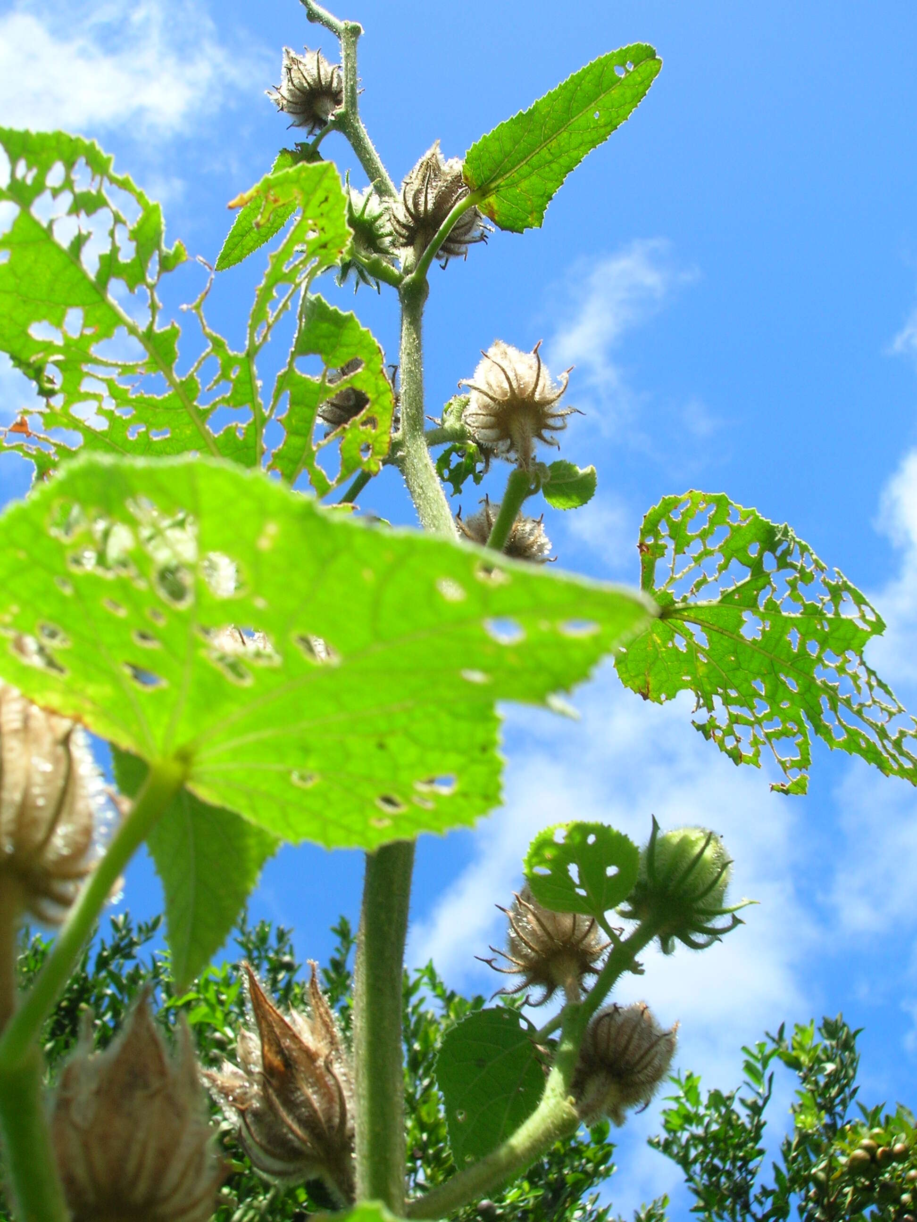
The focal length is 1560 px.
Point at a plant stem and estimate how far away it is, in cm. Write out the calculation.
Location: (379, 1024)
Endpoints: (379, 1200), (387, 845)
Size in pixels = sqrt((387 - 379)^2 + (1200 - 845)^2) = 355 px
Real size: about 5.4 cm
Depth = focal length * real size / size in pixels = 1560 * 5.4 / 355 = 23.7 cm
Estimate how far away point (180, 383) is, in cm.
26.9
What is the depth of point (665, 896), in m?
0.294
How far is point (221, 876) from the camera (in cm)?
19.6
